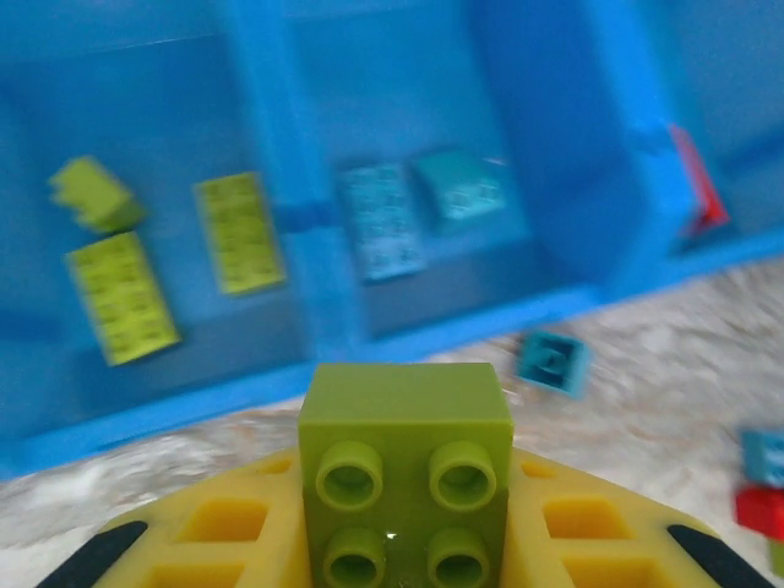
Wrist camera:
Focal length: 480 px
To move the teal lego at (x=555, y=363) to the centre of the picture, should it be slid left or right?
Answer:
Left.
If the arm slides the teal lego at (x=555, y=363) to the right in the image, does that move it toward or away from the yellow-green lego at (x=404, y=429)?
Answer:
Away from.
